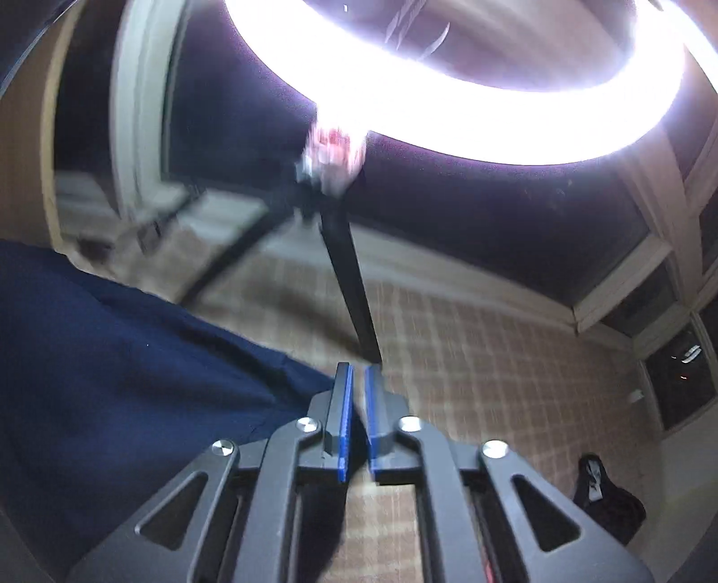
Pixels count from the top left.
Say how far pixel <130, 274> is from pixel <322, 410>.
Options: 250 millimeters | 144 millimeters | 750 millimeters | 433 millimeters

250 millimeters

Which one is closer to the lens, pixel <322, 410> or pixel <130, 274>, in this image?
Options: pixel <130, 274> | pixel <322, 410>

pixel <322, 410>

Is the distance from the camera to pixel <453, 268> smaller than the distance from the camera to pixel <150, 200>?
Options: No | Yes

No

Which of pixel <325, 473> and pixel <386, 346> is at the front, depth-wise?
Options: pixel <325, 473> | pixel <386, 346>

pixel <325, 473>

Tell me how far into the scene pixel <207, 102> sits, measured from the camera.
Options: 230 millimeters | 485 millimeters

230 millimeters

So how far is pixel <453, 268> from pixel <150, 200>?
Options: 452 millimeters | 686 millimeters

452 millimeters

